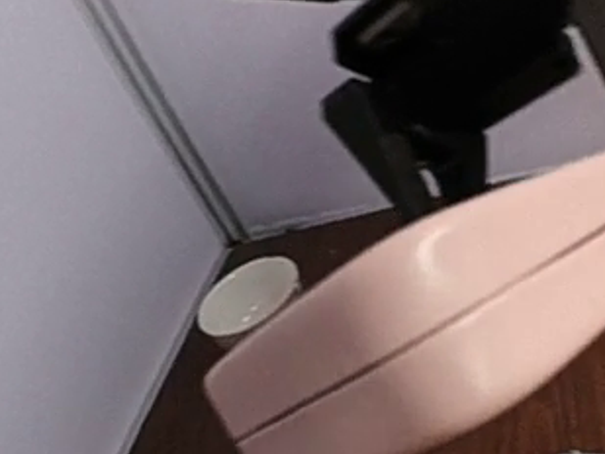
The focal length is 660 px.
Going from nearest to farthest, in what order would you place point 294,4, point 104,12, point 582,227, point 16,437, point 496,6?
point 582,227
point 496,6
point 16,437
point 294,4
point 104,12

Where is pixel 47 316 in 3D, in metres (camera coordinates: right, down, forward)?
(-0.269, 0.090, 0.658)

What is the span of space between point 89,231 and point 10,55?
0.225 m

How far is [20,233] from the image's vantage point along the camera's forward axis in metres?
0.653

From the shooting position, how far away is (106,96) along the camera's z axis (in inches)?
32.21

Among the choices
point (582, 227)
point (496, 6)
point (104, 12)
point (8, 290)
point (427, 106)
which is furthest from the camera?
point (104, 12)

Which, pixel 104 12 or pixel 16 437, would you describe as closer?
pixel 16 437

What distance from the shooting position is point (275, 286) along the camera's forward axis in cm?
70.1

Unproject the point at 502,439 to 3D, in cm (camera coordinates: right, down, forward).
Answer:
(15.1, 16.0, 46.6)

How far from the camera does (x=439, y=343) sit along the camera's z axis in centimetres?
8.6

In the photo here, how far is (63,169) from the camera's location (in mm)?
730

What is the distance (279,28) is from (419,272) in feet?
2.441

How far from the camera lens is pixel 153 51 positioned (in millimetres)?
856

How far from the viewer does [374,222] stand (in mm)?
809

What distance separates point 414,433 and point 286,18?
0.743 metres

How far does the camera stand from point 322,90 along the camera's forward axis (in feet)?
2.699

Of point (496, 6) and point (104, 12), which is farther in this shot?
point (104, 12)

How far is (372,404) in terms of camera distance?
0.092 metres

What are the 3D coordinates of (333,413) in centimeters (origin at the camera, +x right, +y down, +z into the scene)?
(0.5, 2.8, 9.7)

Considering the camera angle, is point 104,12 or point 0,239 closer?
point 0,239

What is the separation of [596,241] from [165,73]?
823mm

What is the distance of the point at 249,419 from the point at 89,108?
74.5 cm
